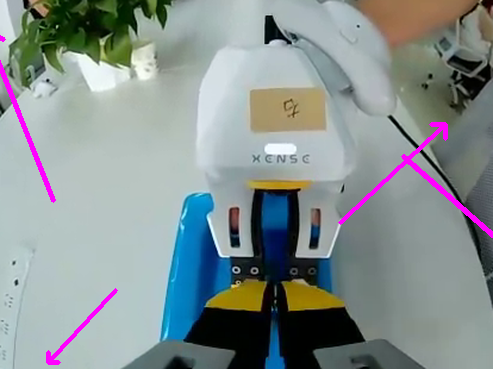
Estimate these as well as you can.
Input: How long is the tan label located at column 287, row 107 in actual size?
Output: 1.0 in end to end.
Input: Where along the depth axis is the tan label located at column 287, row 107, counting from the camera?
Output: 3.3 in, roughly.
